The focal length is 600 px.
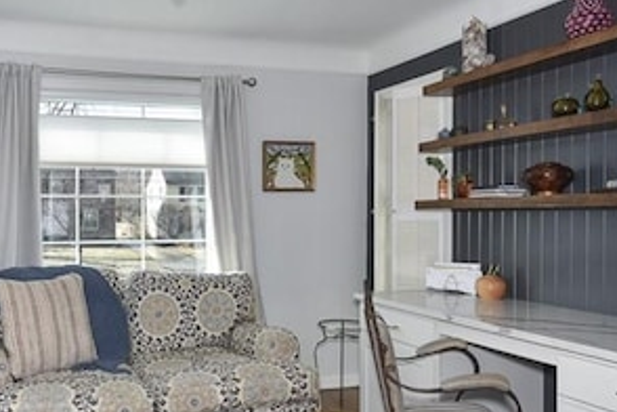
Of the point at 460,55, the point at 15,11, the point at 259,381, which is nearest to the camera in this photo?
the point at 259,381

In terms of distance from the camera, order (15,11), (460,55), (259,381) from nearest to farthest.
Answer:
(259,381), (15,11), (460,55)

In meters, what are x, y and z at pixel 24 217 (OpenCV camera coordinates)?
(-1.74, 0.06, 3.37)

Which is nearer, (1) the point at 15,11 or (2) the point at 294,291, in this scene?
(1) the point at 15,11

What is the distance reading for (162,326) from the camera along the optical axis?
319 cm

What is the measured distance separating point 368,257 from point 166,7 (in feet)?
7.43

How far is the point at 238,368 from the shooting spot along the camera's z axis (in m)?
2.78

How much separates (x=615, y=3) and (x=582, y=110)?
19.3 inches

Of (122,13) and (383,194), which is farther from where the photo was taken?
(383,194)

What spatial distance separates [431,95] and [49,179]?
7.96 feet

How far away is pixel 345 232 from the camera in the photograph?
180 inches

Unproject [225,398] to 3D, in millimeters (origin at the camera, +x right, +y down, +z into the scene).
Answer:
(-389, 888, 2689)

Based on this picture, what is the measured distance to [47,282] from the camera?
2846 mm

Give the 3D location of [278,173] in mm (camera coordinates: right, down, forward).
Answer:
(-248, -226, 4333)

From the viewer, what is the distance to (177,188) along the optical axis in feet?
13.4

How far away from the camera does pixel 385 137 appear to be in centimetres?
447

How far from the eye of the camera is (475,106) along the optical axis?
379 cm

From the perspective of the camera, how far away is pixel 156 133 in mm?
3993

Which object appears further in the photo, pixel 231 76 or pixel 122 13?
pixel 231 76

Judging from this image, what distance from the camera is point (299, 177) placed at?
441 cm

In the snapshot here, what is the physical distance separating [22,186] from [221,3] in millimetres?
1601

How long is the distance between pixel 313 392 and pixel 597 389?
1169mm

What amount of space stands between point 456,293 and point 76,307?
210cm
